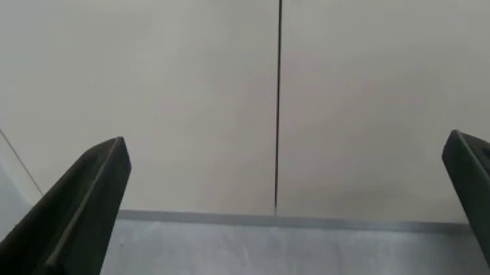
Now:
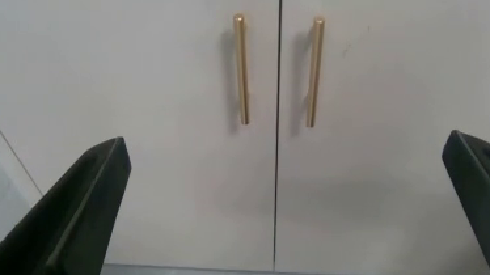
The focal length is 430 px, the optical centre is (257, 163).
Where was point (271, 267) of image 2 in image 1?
[273, 213]
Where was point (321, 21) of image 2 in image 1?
out of view
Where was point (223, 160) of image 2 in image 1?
[207, 35]
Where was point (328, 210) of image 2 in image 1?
[343, 117]
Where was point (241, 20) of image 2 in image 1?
out of view
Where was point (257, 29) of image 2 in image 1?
out of view
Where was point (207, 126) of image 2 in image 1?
out of view
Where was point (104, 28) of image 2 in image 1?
out of view
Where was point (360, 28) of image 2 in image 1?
out of view
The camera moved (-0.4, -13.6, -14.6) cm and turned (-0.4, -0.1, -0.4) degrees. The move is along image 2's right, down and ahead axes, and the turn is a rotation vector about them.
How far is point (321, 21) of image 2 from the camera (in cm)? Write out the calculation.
Same point in image 1: out of view, so can't triangulate
Depth by eye: about 41.3 cm
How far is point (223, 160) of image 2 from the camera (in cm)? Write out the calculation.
Same point in image 1: (207, 35)
Lens distortion: small
Without the rotation = (207, 35) rotated by (0.4, 0.1, 0.4) degrees = (209, 31)
Shift in y = 31 - 160 = -129 px
Pixels from centre = 31 - 163 = -132 px
Depth = (focal length * move down - pixels from centre * move ahead) / shift = (430 * (-13.6) - (-132) * (-14.6)) / (-129) = (-5848 - 1927.2) / (-129) = -7775.2 / (-129) = 60.3 cm
